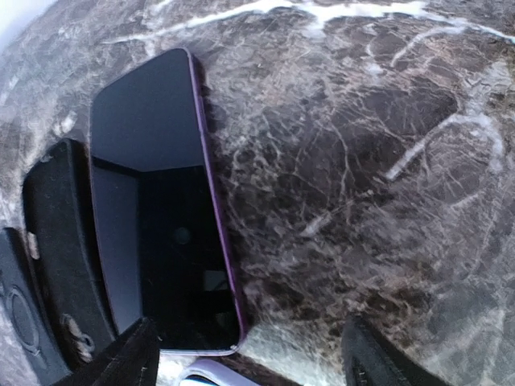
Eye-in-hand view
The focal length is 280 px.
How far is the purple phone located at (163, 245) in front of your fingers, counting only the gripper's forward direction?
Approximately 32 millimeters.
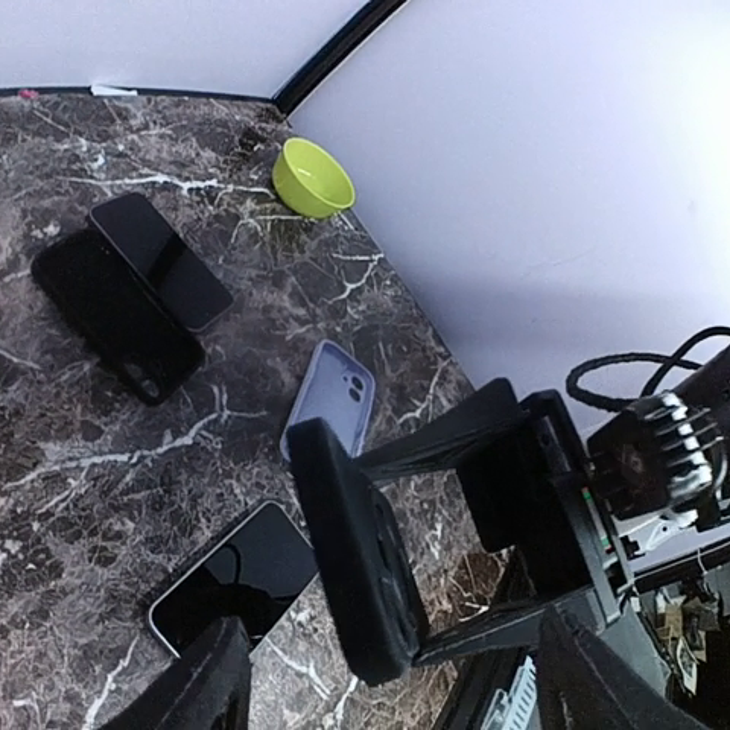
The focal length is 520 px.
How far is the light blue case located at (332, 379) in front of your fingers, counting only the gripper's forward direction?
Approximately 405 millimeters.
